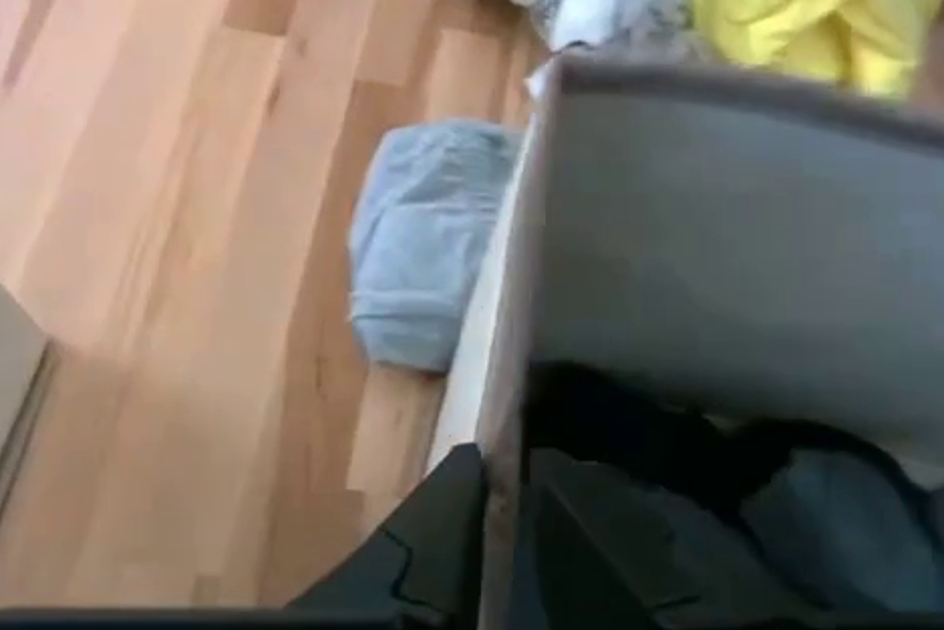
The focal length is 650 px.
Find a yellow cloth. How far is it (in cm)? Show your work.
Position in the image: (844, 43)
Endpoints: (717, 49), (922, 49)
Apparent span = 922 - 717 = 205 px
Actual span ~ 10.6 cm
Depth = focal length * actual span / apparent span = 650 * 10.6 / 205 = 33.6 cm
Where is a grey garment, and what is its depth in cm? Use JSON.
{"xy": [445, 160], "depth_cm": 34.4}
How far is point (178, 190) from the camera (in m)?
0.342
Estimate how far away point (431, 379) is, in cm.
32.8
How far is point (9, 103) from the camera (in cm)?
34.5
